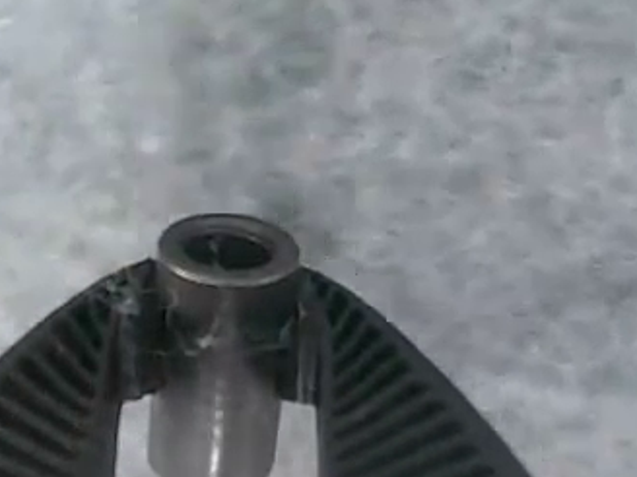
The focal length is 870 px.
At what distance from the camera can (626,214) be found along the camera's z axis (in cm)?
14.2

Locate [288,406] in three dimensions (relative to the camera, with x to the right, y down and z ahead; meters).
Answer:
(-0.005, 0.028, 0.153)

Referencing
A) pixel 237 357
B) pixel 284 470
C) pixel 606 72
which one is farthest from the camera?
pixel 284 470

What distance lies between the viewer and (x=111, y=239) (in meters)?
0.14

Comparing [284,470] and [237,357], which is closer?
[237,357]

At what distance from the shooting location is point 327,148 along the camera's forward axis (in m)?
0.14

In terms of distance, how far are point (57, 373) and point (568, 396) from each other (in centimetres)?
8.8

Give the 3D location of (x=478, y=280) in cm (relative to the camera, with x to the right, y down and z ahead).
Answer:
(2.6, 0.7, 14.5)

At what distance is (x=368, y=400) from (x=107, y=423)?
0.099 feet

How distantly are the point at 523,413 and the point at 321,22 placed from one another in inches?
2.92

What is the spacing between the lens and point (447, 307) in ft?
0.48

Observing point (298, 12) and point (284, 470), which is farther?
point (284, 470)

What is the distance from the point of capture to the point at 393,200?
0.14m

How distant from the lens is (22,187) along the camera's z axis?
0.463 ft

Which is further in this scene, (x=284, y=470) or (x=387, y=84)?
(x=284, y=470)

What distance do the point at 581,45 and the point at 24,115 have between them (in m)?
0.09

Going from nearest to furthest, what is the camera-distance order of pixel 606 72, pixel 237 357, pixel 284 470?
pixel 237 357 < pixel 606 72 < pixel 284 470

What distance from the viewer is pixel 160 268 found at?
0.376 ft

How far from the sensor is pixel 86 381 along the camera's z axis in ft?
0.34

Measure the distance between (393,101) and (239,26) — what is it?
0.087ft

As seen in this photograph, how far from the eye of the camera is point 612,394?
0.15m

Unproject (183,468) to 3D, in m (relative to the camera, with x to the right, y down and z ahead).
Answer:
(-0.018, 0.031, 0.123)

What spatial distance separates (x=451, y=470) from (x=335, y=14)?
70 mm
